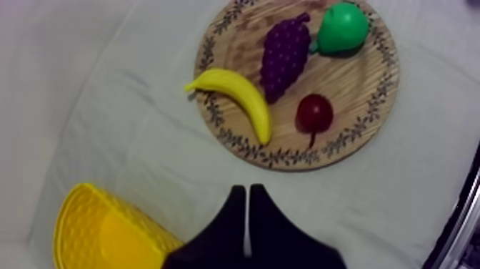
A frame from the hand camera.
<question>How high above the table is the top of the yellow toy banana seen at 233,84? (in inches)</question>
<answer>1.6</answer>
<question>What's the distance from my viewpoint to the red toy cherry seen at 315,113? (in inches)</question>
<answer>13.9</answer>
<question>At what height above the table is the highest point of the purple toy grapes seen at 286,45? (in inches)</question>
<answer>2.2</answer>
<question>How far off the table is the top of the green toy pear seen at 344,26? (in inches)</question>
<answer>2.5</answer>
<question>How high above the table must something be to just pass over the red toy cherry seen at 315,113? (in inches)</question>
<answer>1.8</answer>
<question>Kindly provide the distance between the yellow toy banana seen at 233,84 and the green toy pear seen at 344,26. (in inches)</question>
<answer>7.1</answer>
